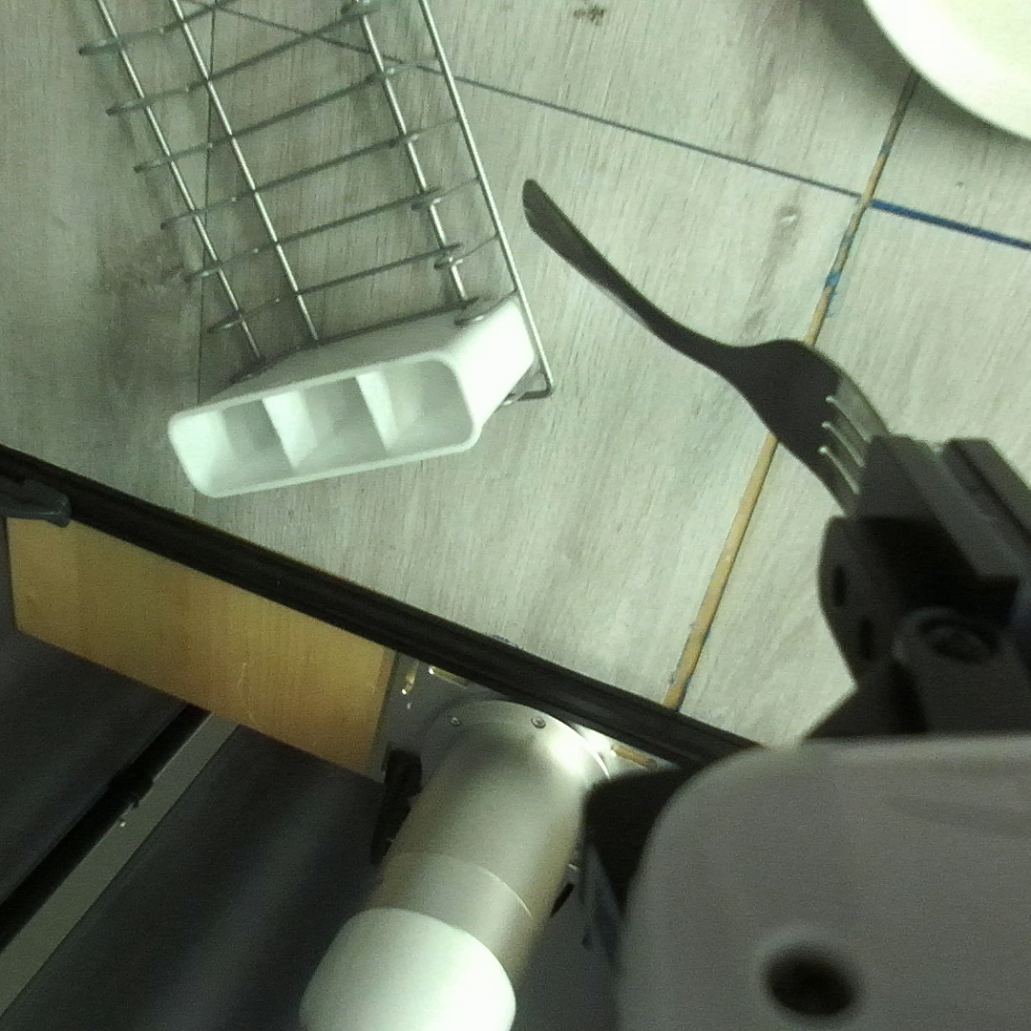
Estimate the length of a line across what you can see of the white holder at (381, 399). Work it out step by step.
Real size ≈ 17.2 cm
Opposite edges: (175, 451), (533, 362)
Apparent size = √((533 - 175)² + (451 - 362)²) = 369 px
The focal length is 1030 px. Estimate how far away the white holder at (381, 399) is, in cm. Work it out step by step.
Distance = focal length · real size / apparent size = 1030 · 17.2 / 369 = 48.0 cm
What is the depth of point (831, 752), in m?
0.081
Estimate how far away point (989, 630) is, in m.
0.115
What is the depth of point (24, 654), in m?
0.761
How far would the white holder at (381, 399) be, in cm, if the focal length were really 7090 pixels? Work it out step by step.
Distance = focal length · real size / apparent size = 7090 · 17.2 / 369 = 330.5 cm
